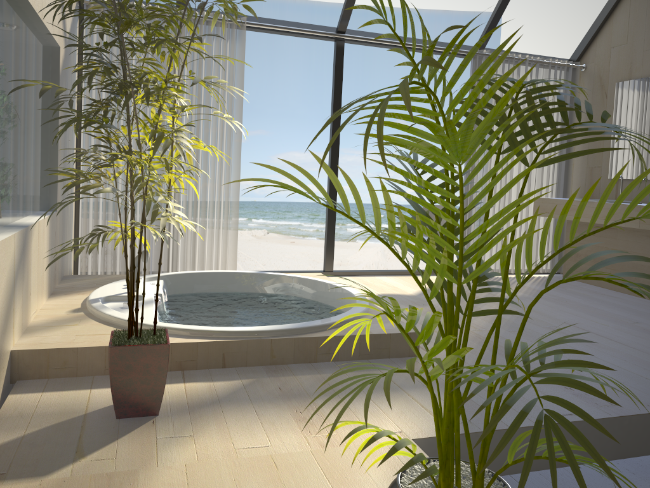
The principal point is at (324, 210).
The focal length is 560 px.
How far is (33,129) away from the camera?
111 inches

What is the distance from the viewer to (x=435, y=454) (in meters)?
1.94

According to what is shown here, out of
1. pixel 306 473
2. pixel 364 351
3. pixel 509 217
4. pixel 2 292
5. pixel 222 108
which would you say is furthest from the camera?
pixel 222 108

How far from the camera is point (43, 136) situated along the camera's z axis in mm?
3117

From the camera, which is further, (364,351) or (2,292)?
(364,351)

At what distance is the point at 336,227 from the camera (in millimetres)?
15520

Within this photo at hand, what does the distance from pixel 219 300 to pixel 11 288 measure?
1634 millimetres

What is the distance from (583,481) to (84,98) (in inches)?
164

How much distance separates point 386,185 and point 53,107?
12.7 meters

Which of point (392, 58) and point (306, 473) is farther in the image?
point (392, 58)

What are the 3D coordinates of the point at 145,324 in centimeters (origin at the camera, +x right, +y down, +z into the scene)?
(-83, 53, 259)

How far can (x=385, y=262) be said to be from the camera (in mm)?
15685

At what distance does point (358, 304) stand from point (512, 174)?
14.3 feet

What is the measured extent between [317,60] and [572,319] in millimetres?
12501

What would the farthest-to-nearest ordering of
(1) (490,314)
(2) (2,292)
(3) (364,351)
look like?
1. (3) (364,351)
2. (2) (2,292)
3. (1) (490,314)

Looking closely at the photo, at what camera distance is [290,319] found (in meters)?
3.34

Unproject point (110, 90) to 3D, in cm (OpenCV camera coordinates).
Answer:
(-73, -41, 192)

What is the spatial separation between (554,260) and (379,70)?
10702mm

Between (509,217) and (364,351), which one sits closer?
(509,217)

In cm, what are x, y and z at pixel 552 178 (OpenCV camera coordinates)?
(222, -31, 548)

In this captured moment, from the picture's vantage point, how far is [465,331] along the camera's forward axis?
1.22 metres

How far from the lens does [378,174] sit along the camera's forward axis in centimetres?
1552

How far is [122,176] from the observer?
430 centimetres
